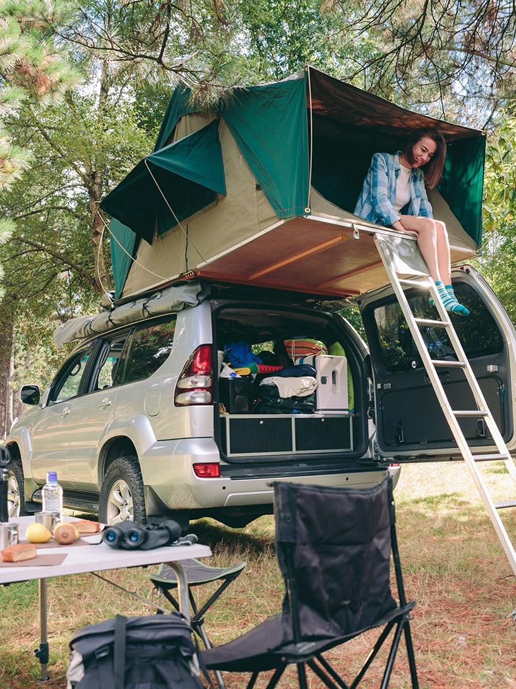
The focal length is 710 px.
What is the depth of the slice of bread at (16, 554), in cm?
219.7
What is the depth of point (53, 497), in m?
2.873
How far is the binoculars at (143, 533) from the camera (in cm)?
242.2
